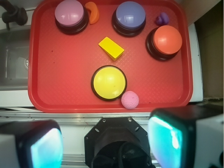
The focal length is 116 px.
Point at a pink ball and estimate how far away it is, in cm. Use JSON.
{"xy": [130, 99], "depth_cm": 25.9}
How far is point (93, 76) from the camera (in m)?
0.270
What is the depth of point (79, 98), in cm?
29.0
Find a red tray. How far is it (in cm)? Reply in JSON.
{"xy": [62, 70], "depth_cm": 29.1}
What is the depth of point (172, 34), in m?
0.258
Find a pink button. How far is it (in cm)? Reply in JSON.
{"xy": [69, 13], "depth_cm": 26.3}
